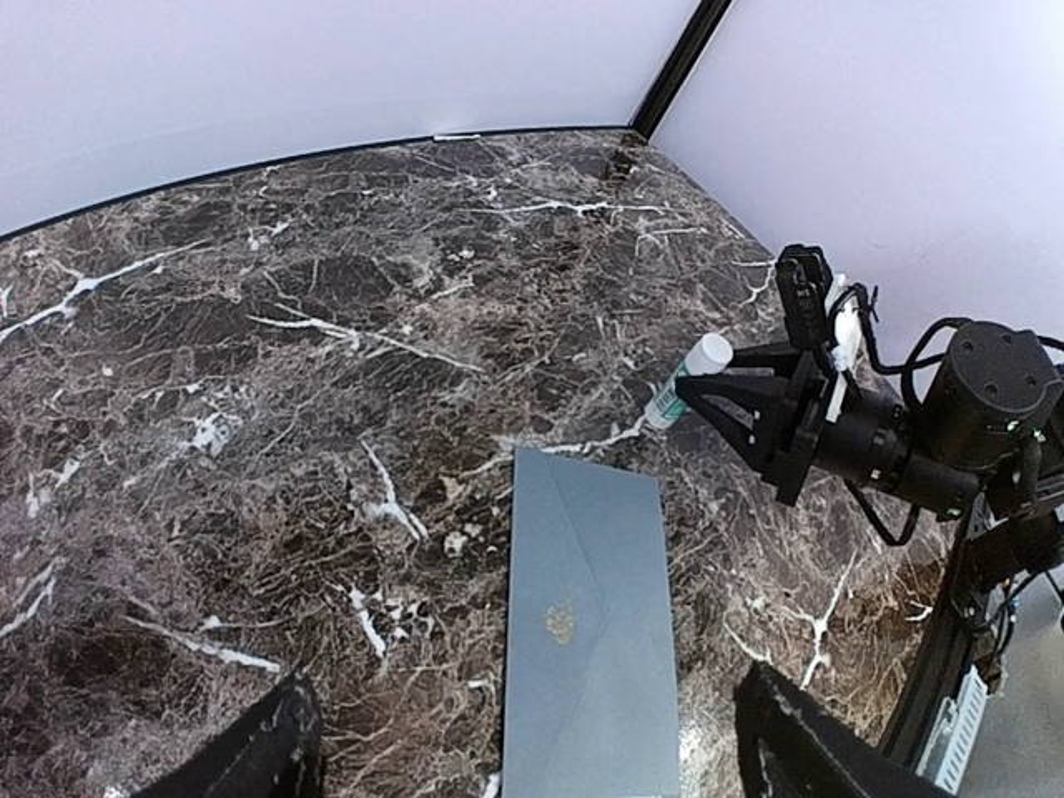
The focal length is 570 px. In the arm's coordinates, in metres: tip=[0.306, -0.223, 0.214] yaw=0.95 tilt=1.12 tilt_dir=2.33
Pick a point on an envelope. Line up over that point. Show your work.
Envelope: pixel (592, 719)
Spot straight below the gripper: (380, 750)
Gap right in the image ≈ 0.116 m
Gap up in the image ≈ 0.022 m
Image right, in the arm's axes = (cos(yaw), sin(yaw)) = (cos(0.95), sin(0.95)) = (0.582, 0.813)
Image up, in the arm's axes = (-sin(yaw), cos(yaw)) = (-0.813, 0.582)
Move = gap right · image right + gap up · image up = 0.116 · (0.582, 0.813) + 0.022 · (-0.813, 0.582) = (0.050, 0.107) m
New position = tip + move = (0.306, -0.223) + (0.050, 0.107) = (0.356, -0.116) m
Length of the move = √(0.050² + 0.107²) = 0.118 m
Lined up to begin with (within 0.02 m)? 0.118 ≥ 0.02, so no
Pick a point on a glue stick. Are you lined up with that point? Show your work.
Glue stick: pixel (710, 356)
Spot straight below the gripper: (380, 750)
Gap right in the image ≈ 0.162 m
Gap up in the image ≈ 0.222 m
Image right, in the arm's axes = (cos(yaw), sin(yaw)) = (cos(0.95), sin(0.95)) = (0.582, 0.813)
Image up, in the arm's axes = (-sin(yaw), cos(yaw)) = (-0.813, 0.582)
Move = gap right · image right + gap up · image up = 0.162 · (0.582, 0.813) + 0.222 · (-0.813, 0.582) = (-0.086, 0.261) m
New position = tip + move = (0.306, -0.223) + (-0.086, 0.261) = (0.220, 0.038) m
Length of the move = √((-0.086)² + 0.261²) = 0.275 m
Lined up (within 0.02 m)? 0.275 ≥ 0.02, so no
